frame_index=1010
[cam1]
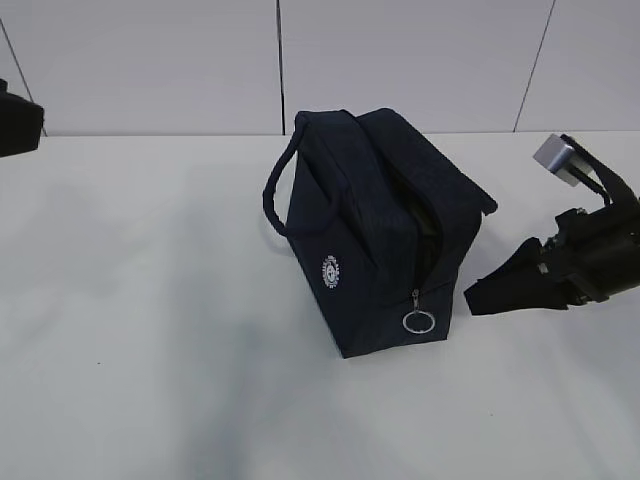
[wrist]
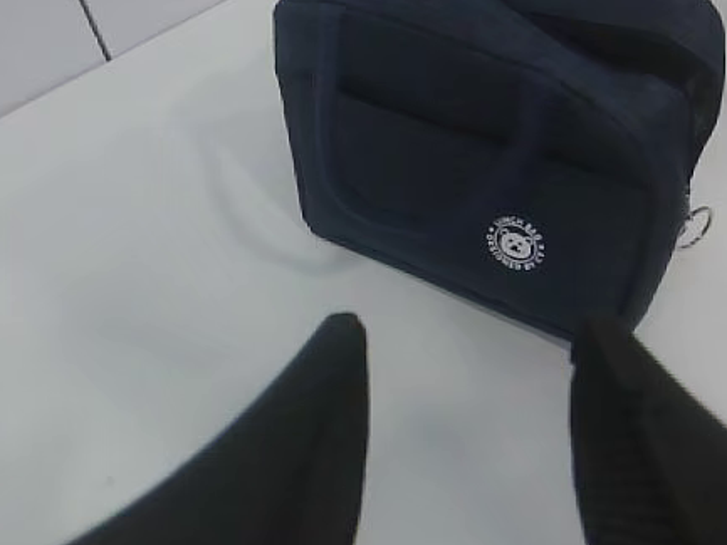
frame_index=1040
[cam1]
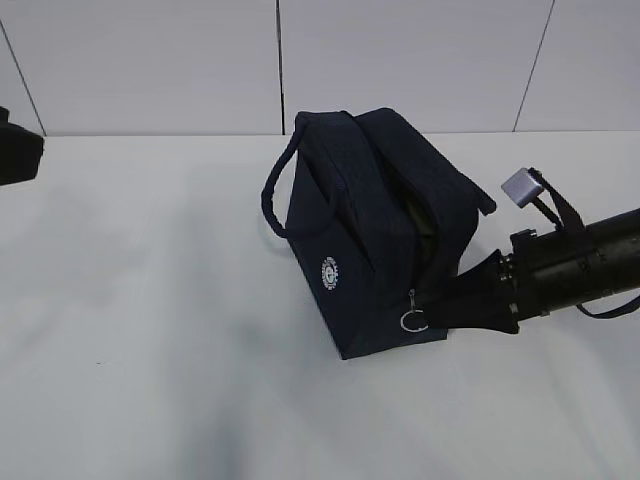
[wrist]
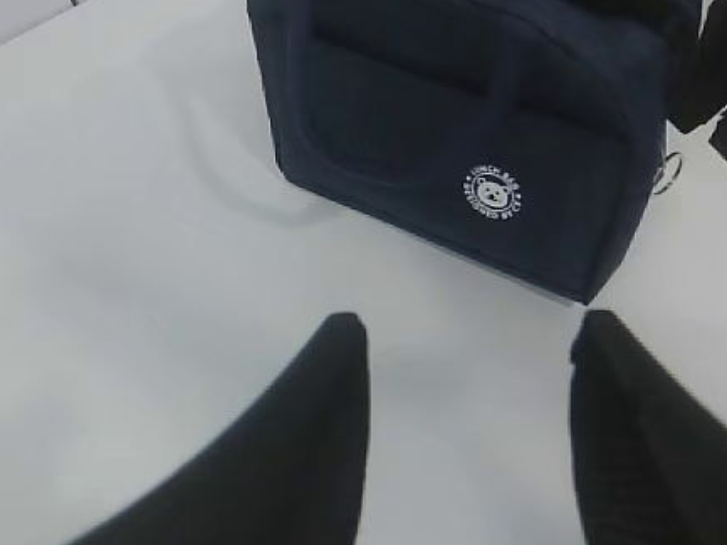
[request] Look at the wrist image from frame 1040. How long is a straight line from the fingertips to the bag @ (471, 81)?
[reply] 26.3 cm.
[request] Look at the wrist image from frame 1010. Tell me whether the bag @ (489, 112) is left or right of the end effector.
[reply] Right.
